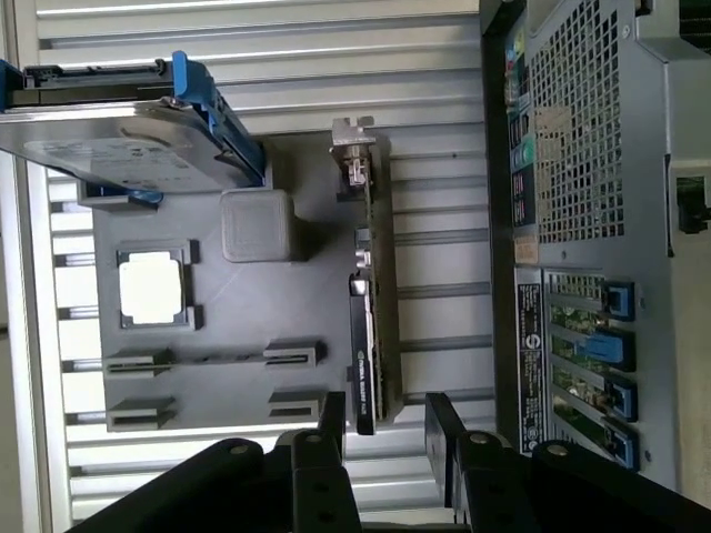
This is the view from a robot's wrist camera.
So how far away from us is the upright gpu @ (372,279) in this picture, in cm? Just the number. 24.5
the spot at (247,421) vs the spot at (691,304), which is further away spot at (247,421)
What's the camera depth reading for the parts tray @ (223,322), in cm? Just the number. 31.6
